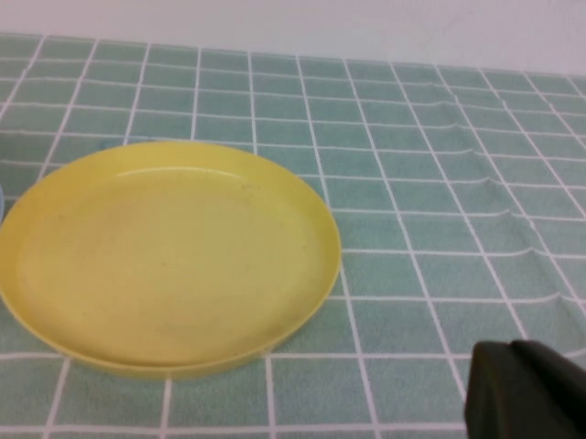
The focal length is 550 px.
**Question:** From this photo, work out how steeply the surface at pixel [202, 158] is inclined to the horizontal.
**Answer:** 47 degrees

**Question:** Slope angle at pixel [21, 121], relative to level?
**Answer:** 0 degrees

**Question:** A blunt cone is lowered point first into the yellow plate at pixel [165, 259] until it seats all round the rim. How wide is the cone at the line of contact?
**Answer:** 18.2 cm

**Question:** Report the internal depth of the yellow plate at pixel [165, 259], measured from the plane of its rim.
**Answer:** 1.5 cm

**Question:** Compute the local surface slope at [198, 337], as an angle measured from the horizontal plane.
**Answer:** 1 degree

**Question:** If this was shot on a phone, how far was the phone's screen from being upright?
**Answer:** 40 degrees

